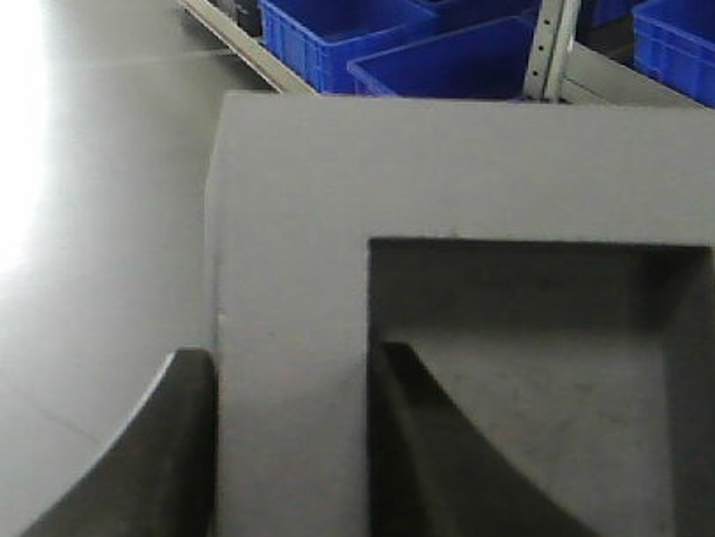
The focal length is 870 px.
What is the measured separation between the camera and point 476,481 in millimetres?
87

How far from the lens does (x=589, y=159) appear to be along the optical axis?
0.415ft

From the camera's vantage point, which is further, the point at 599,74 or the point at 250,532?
the point at 599,74

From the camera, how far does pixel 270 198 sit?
118 mm

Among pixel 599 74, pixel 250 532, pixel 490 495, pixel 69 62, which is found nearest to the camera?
pixel 490 495

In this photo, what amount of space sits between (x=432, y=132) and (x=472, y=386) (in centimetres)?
3.8

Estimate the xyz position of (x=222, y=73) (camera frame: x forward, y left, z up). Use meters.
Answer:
(2.702, 0.426, 0.620)

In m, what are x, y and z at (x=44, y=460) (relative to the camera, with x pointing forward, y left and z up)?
(1.399, 0.499, -0.306)

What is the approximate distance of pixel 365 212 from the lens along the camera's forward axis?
0.120 m

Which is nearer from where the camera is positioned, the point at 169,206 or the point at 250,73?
the point at 169,206

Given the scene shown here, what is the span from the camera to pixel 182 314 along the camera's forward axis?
5.671 feet

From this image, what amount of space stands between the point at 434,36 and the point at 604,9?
25.11 inches

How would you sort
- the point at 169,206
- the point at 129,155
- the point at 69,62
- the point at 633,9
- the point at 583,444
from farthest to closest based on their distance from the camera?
the point at 69,62
the point at 129,155
the point at 169,206
the point at 633,9
the point at 583,444

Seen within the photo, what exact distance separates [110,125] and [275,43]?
0.522 metres

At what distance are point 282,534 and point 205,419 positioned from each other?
2.1 cm

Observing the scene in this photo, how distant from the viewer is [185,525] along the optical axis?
0.289 ft

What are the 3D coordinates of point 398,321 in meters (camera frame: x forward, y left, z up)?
(0.132, -0.006, -0.008)

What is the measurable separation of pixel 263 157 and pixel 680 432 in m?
0.073

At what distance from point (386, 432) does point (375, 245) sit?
0.029 metres

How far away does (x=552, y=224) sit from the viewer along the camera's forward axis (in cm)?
12.5

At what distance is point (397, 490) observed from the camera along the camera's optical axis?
0.100 meters

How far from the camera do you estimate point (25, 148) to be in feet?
7.231

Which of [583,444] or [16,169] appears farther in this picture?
[16,169]
